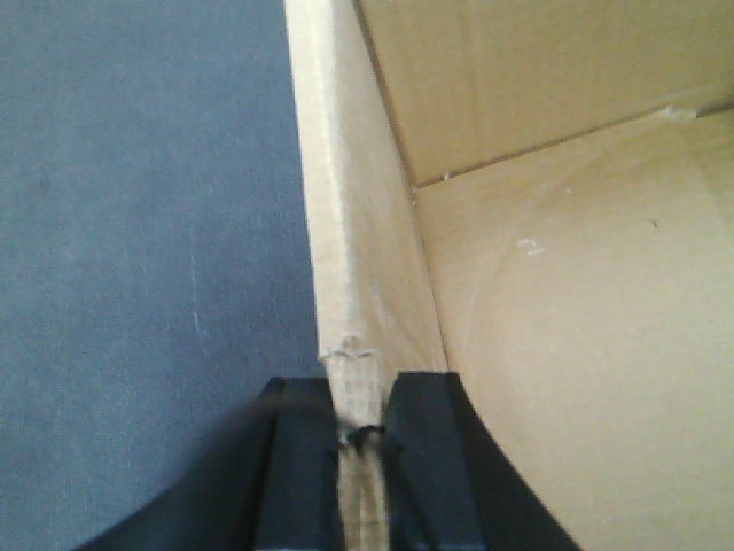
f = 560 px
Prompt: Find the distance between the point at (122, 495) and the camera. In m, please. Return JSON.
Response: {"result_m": 0.369}

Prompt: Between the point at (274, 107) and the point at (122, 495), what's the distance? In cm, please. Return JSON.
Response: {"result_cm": 29.0}

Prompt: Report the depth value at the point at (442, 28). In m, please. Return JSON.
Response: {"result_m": 0.239}

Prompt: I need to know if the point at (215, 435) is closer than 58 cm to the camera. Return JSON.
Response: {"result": true}

